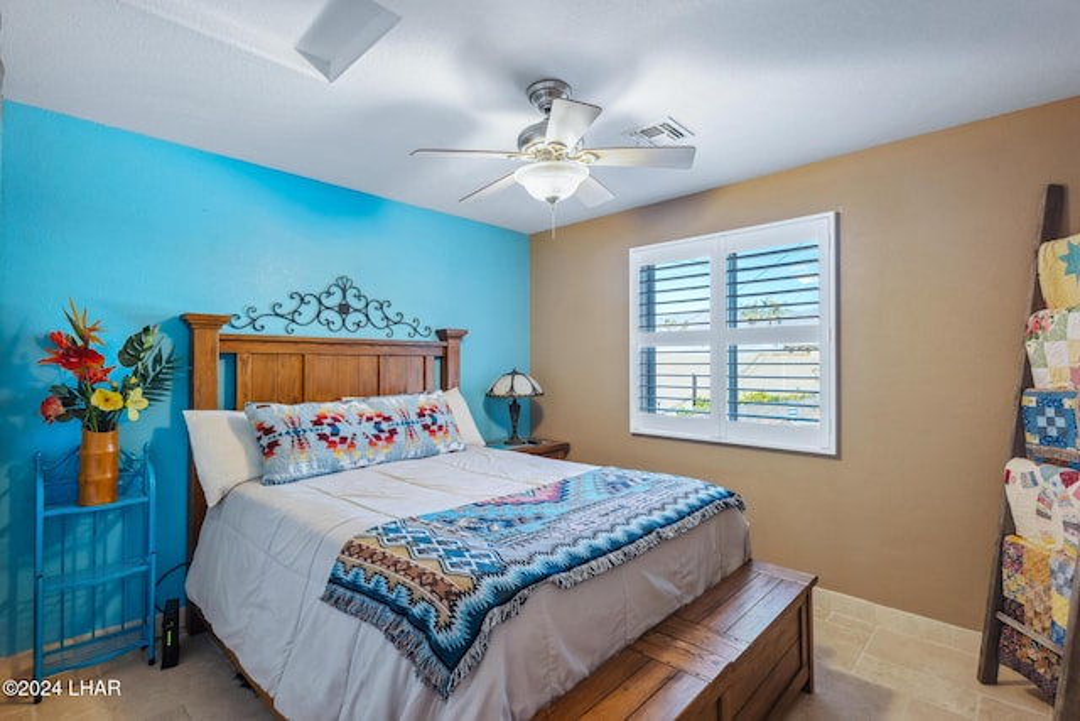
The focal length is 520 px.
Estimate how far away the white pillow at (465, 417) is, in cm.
345.5
